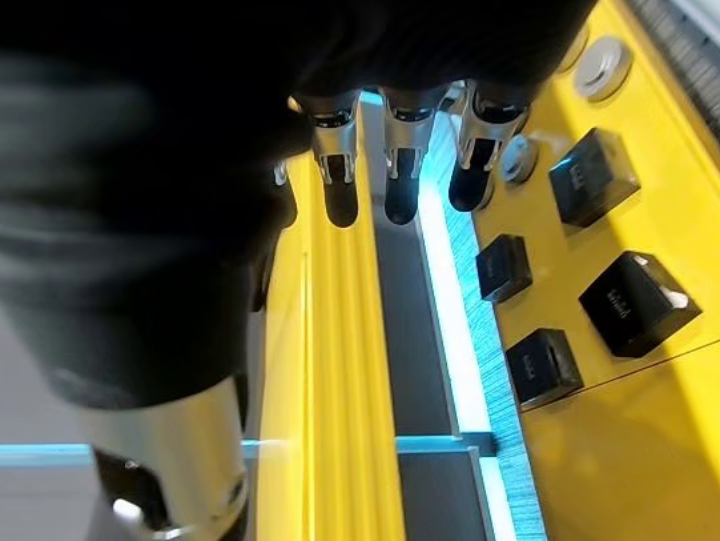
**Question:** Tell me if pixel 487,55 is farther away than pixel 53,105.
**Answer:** Yep

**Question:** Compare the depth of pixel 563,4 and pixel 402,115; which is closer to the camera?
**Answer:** Pixel 563,4

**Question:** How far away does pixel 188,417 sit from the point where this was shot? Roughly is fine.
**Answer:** 9 centimetres

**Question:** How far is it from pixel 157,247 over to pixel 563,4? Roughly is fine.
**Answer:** 8 centimetres

